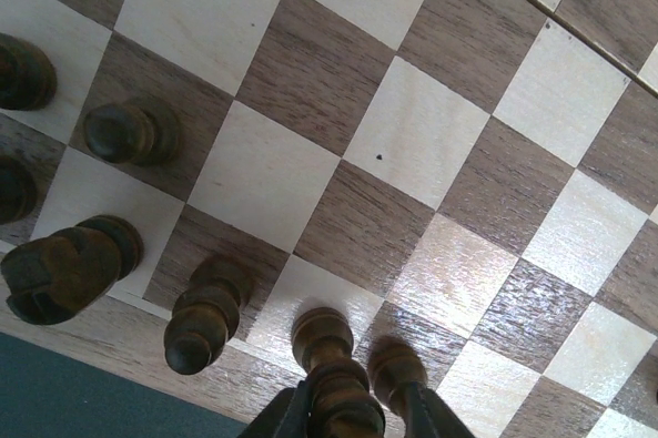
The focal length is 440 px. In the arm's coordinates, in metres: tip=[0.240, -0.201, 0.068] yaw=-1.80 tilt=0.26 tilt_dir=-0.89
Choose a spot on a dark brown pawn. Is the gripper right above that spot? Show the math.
Dark brown pawn: pixel (18, 190)
Going straight down, the gripper lands at: (359, 410)
Gap right in the image ≈ -0.078 m
Gap up in the image ≈ 0.047 m
Image right, in the arm's axes = (cos(yaw), sin(yaw)) = (cos(-1.80), sin(-1.80)) = (-0.227, -0.974)
Image up, in the arm's axes = (-sin(yaw), cos(yaw)) = (0.974, -0.227)
Move = gap right × image right + gap up × image up = -0.078 × (-0.227, -0.974) + 0.047 × (0.974, -0.227) = (0.063, 0.065) m
Target = tip + move = (0.240, -0.201) + (0.063, 0.065) = (0.303, -0.136) m
Length of the move = √(0.063² + 0.065²) = 0.091 m
Lined up (within 0.02 m)? 0.091 ≥ 0.02, so no
